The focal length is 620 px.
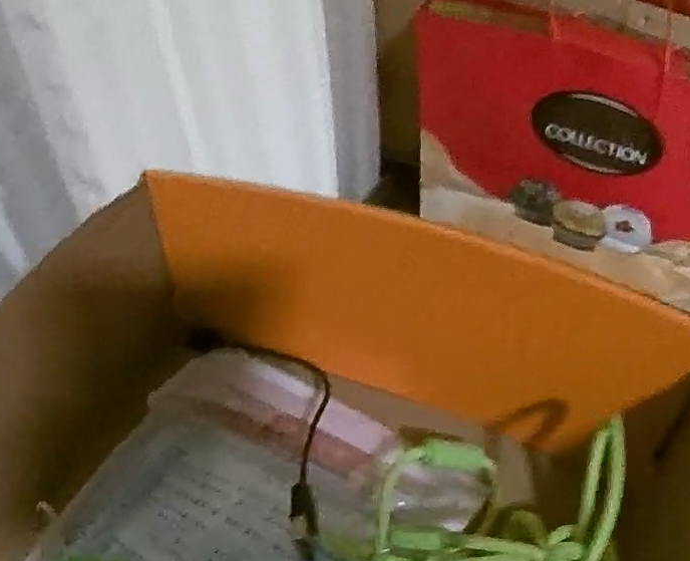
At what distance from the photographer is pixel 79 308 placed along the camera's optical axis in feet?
0.760

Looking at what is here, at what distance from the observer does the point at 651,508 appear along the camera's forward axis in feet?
0.665

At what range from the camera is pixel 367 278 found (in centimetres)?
23.5

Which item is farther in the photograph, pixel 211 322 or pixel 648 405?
pixel 211 322

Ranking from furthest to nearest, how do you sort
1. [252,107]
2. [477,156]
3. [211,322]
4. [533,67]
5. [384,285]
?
[477,156], [533,67], [252,107], [211,322], [384,285]

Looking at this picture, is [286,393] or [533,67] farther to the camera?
[533,67]

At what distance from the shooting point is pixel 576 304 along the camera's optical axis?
0.654 ft

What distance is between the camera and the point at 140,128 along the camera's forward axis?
0.321 meters

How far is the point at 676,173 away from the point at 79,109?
0.463m

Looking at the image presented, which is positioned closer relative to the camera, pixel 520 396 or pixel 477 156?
pixel 520 396

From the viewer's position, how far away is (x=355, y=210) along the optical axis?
0.723 feet

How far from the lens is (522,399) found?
235mm

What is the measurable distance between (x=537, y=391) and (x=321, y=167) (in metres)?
0.314

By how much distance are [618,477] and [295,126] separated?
1.167ft

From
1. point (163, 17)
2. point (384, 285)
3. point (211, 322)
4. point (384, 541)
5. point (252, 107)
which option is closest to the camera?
point (384, 541)

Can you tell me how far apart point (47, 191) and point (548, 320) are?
0.284 meters

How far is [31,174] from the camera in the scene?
0.332 metres

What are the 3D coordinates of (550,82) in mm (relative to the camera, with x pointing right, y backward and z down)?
(174, -482, -171)

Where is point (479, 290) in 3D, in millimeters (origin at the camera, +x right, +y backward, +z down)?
(48, -216, 2)

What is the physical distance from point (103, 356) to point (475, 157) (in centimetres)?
41.9

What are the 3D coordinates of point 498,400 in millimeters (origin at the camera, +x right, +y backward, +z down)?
(63, -241, 45)

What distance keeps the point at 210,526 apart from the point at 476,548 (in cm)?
9.5

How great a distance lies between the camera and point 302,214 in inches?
9.05
